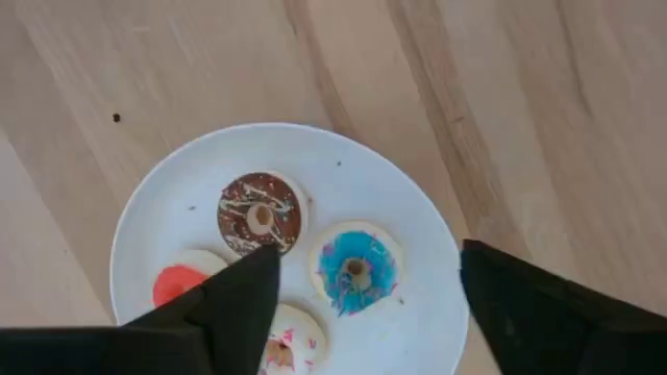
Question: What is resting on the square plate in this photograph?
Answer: The plate is round rather than square, and small doughnut-like items rest on it.

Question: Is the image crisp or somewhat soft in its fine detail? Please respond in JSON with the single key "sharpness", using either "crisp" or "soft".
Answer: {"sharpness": "soft"}

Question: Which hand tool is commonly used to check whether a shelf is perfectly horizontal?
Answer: A spirit level

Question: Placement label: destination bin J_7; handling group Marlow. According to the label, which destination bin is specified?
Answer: Bin J_7

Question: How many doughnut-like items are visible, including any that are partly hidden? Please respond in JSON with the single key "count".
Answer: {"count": 4}

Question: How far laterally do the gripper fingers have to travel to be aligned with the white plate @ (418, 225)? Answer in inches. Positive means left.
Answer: -1.3

